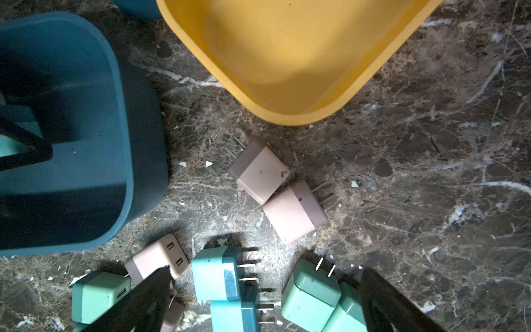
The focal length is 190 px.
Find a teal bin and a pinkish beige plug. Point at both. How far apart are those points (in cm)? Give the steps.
Teal bin: pixel (70, 198), depth ~ 21.1 cm
Pinkish beige plug: pixel (296, 215), depth ~ 16.4 cm
Gap across the image ~ 24.7 cm
Depth gap = 21.1 - 16.4 = 4.7 cm
Distance = sqrt(gap across the image**2 + depth gap**2) = sqrt(24.7**2 + 4.7**2) = 25.1 cm
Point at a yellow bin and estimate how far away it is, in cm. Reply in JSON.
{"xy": [294, 54], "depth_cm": 18.1}
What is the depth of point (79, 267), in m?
0.218
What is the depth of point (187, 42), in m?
0.126
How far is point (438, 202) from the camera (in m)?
0.176
